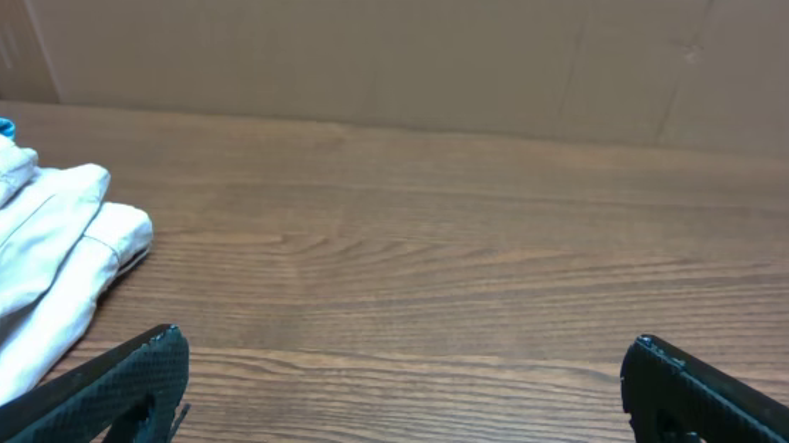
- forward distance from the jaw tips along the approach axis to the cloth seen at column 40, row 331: 13.0 centimetres
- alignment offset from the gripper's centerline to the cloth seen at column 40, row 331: left: 21.3 centimetres; down: 11.9 centimetres
